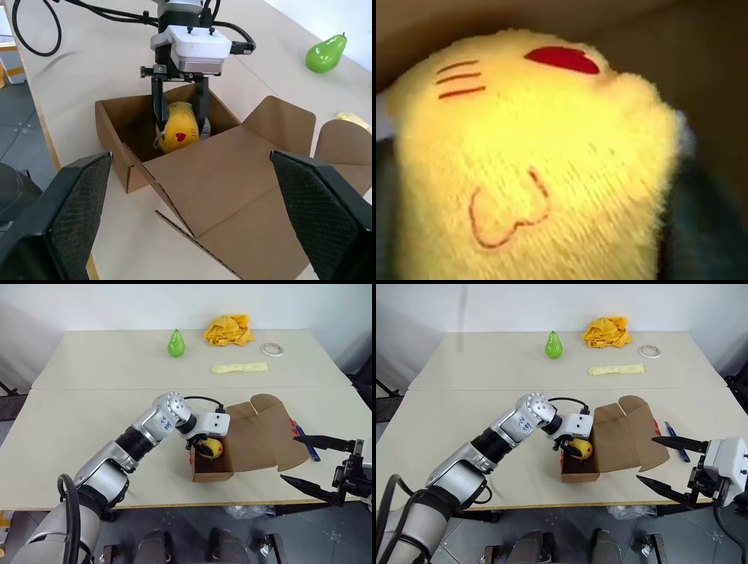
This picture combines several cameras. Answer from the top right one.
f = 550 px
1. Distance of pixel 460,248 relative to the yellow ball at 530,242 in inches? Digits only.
0.4
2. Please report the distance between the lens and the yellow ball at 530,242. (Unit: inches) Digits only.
2.9
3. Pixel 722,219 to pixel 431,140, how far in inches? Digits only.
1.6
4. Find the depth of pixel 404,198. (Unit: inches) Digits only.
3.3
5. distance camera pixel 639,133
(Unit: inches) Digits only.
3.2
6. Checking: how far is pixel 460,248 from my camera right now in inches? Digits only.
2.9
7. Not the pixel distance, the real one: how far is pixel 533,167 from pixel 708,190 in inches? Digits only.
0.9
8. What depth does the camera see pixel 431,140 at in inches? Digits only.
3.3
